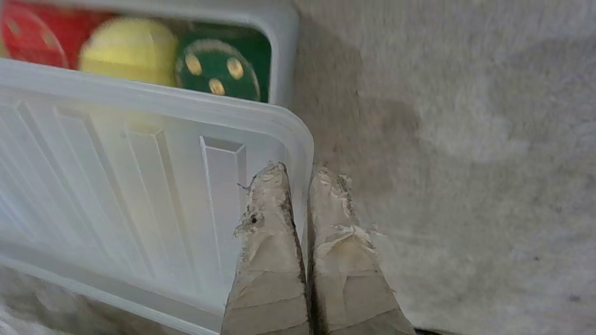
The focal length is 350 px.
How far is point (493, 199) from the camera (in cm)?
21.5
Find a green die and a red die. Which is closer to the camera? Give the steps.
Green die: pixel (224, 52), depth ≈ 16.0 cm
Red die: pixel (45, 28), depth ≈ 18.1 cm
Depths: 16.0 < 18.1
Answer: green die
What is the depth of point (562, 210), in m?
0.206
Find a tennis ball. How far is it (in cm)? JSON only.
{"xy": [129, 47], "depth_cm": 17.4}
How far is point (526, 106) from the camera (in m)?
0.179
